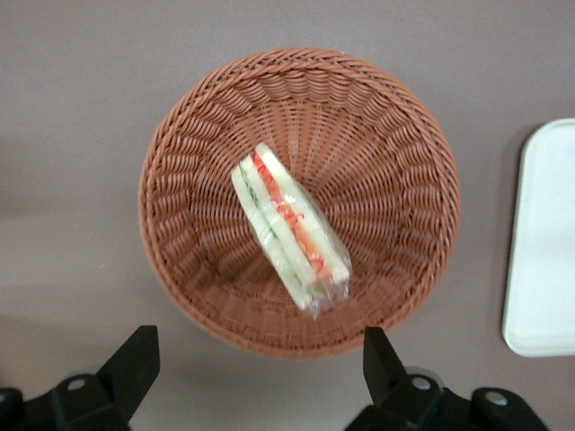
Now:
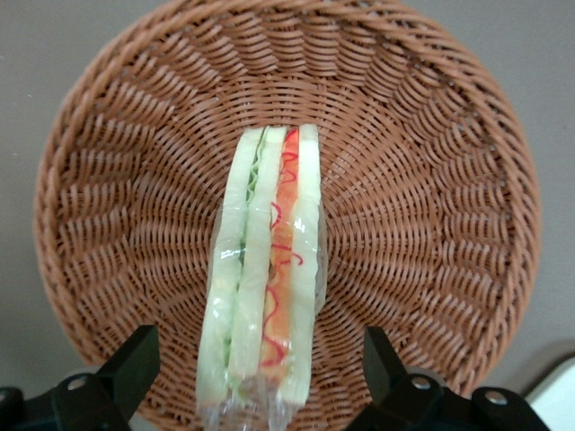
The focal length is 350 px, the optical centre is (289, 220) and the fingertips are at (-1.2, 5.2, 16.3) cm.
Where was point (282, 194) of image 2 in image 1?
[271, 191]
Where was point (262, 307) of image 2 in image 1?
[300, 249]
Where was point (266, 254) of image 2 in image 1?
[285, 225]
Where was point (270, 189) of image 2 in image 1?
[264, 193]
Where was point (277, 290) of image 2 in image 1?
[300, 237]
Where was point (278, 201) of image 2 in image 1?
[271, 196]
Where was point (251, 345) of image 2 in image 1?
[304, 268]
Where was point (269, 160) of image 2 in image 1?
[254, 178]
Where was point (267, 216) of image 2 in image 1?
[272, 207]
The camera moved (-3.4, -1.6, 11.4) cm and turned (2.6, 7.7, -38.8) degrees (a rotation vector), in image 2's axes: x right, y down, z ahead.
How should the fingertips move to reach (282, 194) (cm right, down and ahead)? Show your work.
Same point in image 1: (271, 191)
Lens distortion: small
Corrected for the turn = (271, 191) rotated by (-2.6, -7.7, 38.8) degrees = (244, 185)
Disparity in x = 244 - 282 = -38 px
Pixels from centre = 244 - 289 = -45 px
Depth = (focal length * move right - pixels from centre * move ahead) / disparity = (350 * (-3.4) - (-45) * 11.4) / (-38) = (-1190 - (-513)) / (-38) = -677 / (-38) = 17.8 cm
Right of the camera = (x - centre x) * depth / focal length = (282 - 289) * 17.8 / 350 = -0.4 cm
Down from the camera = (y - centre y) * depth / focal length = (194 - 220) * 17.8 / 350 = -1.3 cm
Offset = (right, down, depth) - fingertips = (-0.4, -1.3, 17.8) - (-1.2, 5.2, 16.3) = (0.8, -6.5, 1.5) cm
If I closed now, would that point be between the fingertips? no
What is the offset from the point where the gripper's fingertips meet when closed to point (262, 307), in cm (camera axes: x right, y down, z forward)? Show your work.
Same point in image 1: (300, 249)
Lens distortion: small
Corrected for the turn = (300, 249) rotated by (-2.6, -7.7, 38.8) degrees = (230, 249)
Disparity in y = 249 - 307 = -58 px
Pixels from centre = 249 - 220 = 29 px
Depth = (focal length * move down - pixels from centre * move ahead) / disparity = (350 * (-1.6) - 29 * 11.4) / (-58) = (-560 - 330.6) / (-58) = -890.6 / (-58) = 15.4 cm
Right of the camera = (x - centre x) * depth / focal length = (262 - 289) * 15.4 / 350 = -1.2 cm
Down from the camera = (y - centre y) * depth / focal length = (307 - 220) * 15.4 / 350 = 3.8 cm
Offset = (right, down, depth) - fingertips = (-1.2, 3.8, 15.4) - (-1.2, 5.2, 16.3) = (0.0, -1.4, -0.9) cm
If I closed now, would that point be between the fingertips? maybe
